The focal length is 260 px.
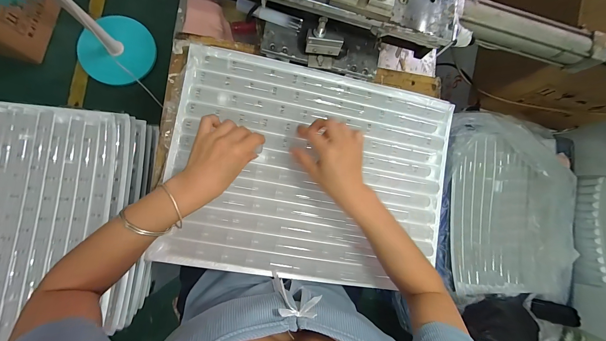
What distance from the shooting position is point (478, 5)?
1.328ft

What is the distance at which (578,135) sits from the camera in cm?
87.0

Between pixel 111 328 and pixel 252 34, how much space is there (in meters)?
0.669

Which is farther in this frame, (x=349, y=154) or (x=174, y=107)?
(x=174, y=107)

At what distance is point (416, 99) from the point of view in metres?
0.454

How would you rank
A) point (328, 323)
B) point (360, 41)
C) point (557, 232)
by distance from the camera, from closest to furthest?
point (328, 323) → point (360, 41) → point (557, 232)

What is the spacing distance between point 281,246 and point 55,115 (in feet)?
1.642

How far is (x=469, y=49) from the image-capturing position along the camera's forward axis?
38.16 inches

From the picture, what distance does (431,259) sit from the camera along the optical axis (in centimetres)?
44.1

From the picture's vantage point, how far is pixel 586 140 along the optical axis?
0.842 m

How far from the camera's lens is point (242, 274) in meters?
0.414

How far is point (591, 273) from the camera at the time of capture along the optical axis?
2.463 ft

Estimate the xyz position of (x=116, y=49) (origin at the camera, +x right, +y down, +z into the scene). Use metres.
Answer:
(-0.716, -0.464, 0.981)

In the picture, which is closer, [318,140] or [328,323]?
[328,323]

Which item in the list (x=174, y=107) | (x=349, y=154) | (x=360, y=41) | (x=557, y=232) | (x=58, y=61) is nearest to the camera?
(x=349, y=154)

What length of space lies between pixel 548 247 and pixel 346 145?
76.9 cm

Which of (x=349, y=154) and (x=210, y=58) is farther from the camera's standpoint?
(x=210, y=58)

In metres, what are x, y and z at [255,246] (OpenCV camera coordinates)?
(-0.074, 0.118, 0.398)

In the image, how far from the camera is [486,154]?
0.739m

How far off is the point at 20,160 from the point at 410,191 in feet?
2.340

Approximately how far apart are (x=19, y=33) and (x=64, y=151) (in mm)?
784

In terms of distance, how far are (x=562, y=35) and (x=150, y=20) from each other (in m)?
1.348

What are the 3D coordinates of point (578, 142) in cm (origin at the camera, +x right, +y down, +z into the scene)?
(95.2, -9.7, 88.7)
